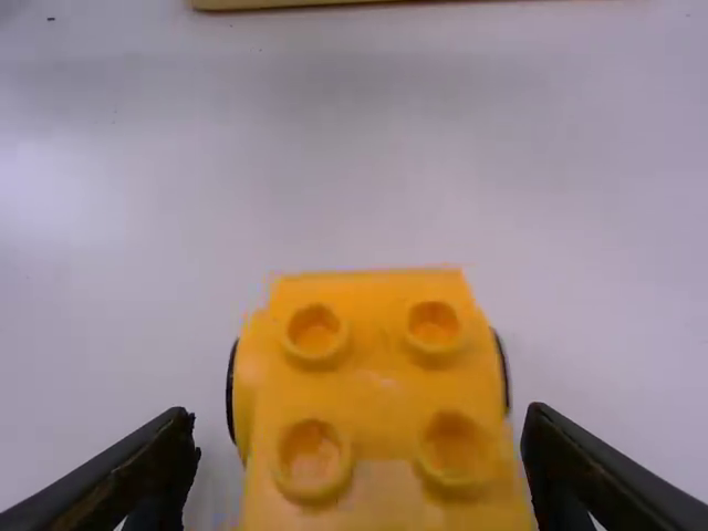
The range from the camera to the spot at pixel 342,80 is 23.2 cm.
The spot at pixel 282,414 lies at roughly 6.7 cm from the camera.
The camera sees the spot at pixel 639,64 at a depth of 23.6 cm.
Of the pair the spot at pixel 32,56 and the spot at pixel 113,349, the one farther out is the spot at pixel 32,56.
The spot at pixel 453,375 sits 7.1 cm from the camera.
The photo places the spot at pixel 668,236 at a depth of 15.2 cm.
